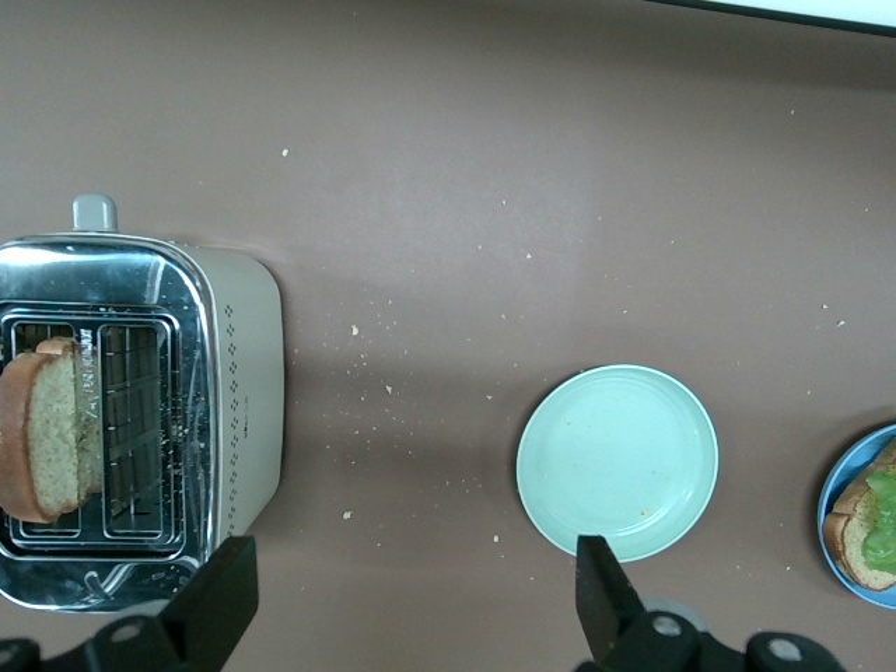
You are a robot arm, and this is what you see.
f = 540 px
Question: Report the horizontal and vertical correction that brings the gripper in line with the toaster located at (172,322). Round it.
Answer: 16 cm left and 6 cm up

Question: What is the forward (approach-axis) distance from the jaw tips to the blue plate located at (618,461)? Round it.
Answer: 37 cm

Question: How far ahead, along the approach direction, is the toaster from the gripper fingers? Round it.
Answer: 18 cm

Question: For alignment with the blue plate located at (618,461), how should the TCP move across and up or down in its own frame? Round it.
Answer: 18 cm right and 9 cm down

